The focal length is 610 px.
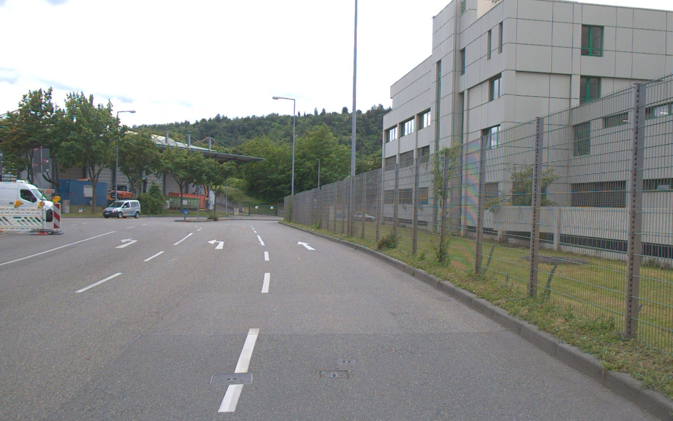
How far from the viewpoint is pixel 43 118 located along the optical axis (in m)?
64.9

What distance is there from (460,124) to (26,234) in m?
36.5

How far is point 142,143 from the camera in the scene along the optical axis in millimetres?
73301

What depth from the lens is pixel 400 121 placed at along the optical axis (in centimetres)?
7230

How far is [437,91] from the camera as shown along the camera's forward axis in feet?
187

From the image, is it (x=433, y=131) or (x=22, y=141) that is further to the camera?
(x=22, y=141)

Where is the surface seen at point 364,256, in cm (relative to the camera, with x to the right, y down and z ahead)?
(85, 134, 1856)

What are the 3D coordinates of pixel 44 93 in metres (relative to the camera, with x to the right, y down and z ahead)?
(-30.27, -11.54, 63.85)

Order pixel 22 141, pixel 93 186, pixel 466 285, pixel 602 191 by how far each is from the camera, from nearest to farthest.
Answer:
pixel 602 191, pixel 466 285, pixel 22 141, pixel 93 186

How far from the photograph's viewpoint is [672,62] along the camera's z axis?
44983mm

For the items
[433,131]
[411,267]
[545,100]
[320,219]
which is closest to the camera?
[411,267]

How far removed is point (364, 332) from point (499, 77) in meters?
40.8

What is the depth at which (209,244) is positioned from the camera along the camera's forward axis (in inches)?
927

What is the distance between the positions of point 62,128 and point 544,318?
66250 mm

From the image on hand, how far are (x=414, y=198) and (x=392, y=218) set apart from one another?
2.68 metres

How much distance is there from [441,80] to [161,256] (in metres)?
43.8

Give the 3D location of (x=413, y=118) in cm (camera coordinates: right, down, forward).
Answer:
(850, -967, 6730)

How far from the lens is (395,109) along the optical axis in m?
74.9

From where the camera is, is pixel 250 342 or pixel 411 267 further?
pixel 411 267

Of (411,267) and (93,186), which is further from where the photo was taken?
(93,186)

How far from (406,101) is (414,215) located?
54.9 meters

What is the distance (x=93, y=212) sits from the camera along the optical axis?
7538cm

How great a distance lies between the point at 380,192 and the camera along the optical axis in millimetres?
21103
